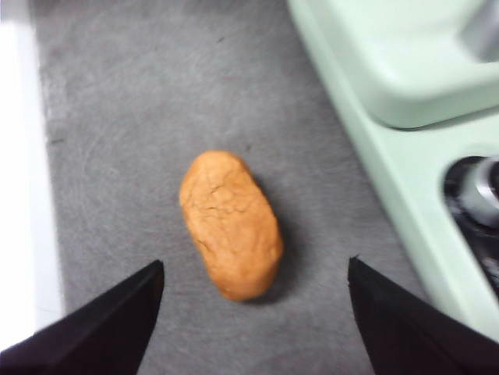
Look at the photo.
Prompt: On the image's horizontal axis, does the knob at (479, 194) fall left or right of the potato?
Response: right

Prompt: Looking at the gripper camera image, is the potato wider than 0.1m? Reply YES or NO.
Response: NO

